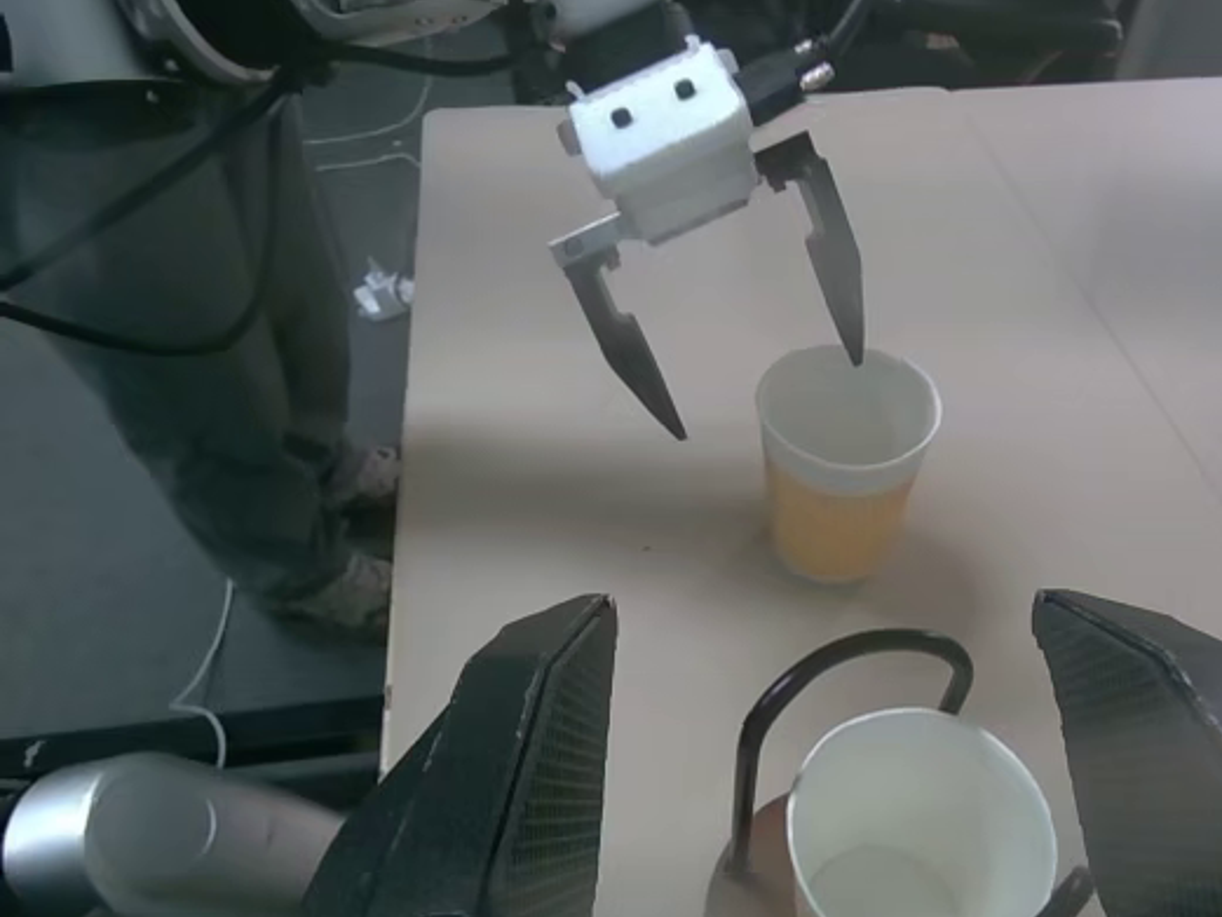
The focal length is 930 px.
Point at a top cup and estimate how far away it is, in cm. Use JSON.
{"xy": [847, 430], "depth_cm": 39.3}
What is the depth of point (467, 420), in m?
0.46
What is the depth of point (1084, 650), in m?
0.09
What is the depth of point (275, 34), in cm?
30.6
